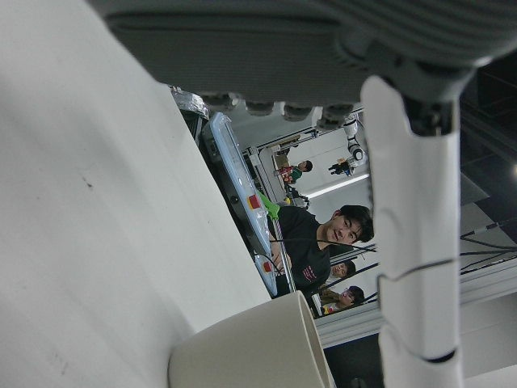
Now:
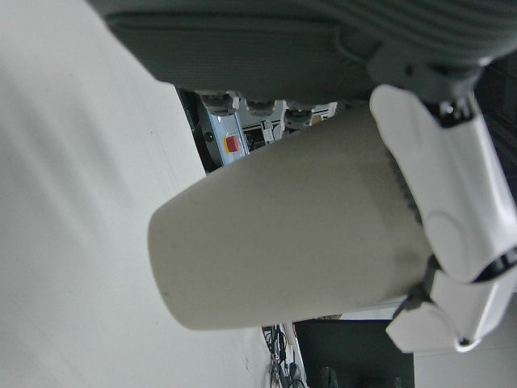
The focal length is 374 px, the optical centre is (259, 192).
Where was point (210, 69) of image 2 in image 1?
on the gripper
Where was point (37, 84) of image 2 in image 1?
[156, 228]
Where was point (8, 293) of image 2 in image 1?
out of view
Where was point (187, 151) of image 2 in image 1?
[227, 224]
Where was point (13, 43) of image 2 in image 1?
[140, 205]
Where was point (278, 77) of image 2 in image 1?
on the gripper
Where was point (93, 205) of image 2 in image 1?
[199, 307]
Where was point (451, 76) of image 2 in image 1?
on the gripper
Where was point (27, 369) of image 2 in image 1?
out of view
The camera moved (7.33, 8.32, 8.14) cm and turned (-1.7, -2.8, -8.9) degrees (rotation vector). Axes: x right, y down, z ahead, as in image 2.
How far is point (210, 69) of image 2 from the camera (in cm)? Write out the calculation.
Same point in image 1: it moves with the camera, so can't triangulate
Depth ≈ 8.7 cm
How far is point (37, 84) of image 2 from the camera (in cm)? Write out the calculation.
Same point in image 1: (156, 228)
Lens distortion: small
Without the rotation = (156, 228) rotated by (1.7, 2.8, 8.9) degrees = (172, 202)
Disparity in x = 172 - 37 = 135 px
Pixels from centre = 172 - 259 = -87 px
Depth = (focal length × move right - pixels from centre × move ahead) / disparity = (374 × 7.33 - (-87) × 8.14) / 135 = (2741.42 - (-708.18)) / 135 = 3449.6 / 135 = 25.6 cm
